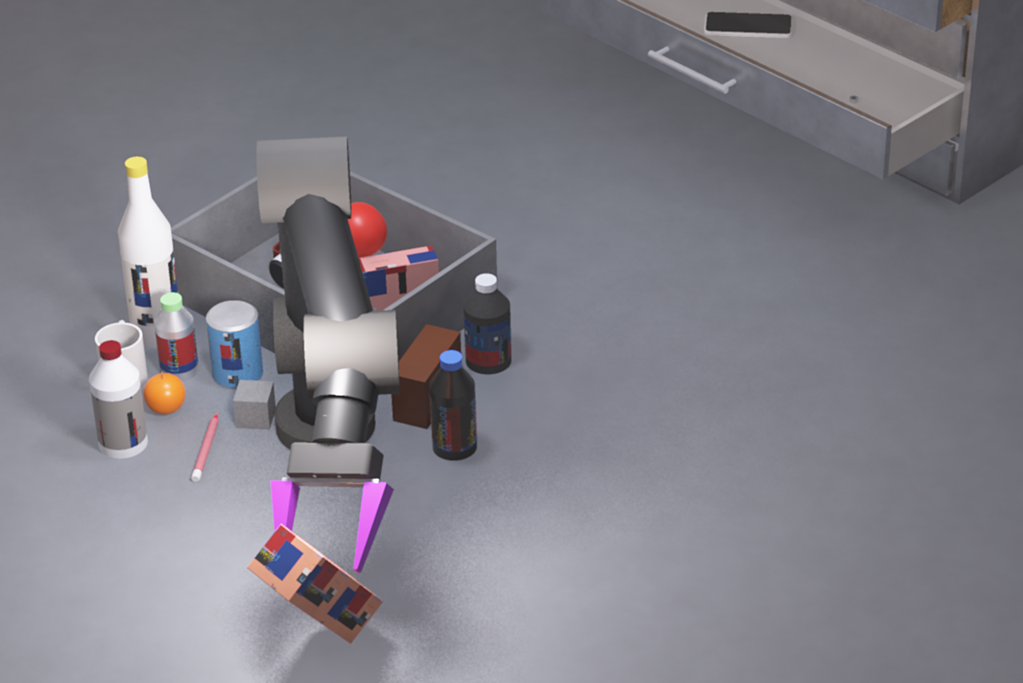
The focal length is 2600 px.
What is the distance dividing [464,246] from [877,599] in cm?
89.1

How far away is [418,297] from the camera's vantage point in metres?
3.755

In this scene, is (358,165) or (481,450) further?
(358,165)

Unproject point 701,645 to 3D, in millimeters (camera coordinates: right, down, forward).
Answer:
(242, 388, 3316)

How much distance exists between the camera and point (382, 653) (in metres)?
3.317

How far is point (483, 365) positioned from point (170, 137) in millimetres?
847

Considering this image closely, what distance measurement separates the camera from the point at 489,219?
4111 millimetres

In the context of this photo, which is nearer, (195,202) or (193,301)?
(193,301)

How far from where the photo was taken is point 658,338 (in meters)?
3.847

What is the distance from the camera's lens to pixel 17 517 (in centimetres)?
354.6

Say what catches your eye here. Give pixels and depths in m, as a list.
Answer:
- block (421, 374): 3.649 m
- bottle (145, 253): 3.752 m

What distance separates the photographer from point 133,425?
142.59 inches

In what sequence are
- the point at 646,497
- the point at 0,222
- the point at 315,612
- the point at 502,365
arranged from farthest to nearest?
the point at 0,222 → the point at 502,365 → the point at 646,497 → the point at 315,612

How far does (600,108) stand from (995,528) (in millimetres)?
1203

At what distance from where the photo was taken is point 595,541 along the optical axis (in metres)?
3.482

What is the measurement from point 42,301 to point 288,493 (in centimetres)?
84.2

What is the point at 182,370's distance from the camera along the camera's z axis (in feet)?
12.384

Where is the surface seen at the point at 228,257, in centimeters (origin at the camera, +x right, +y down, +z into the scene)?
(-43.7, -12.9, 401.3)
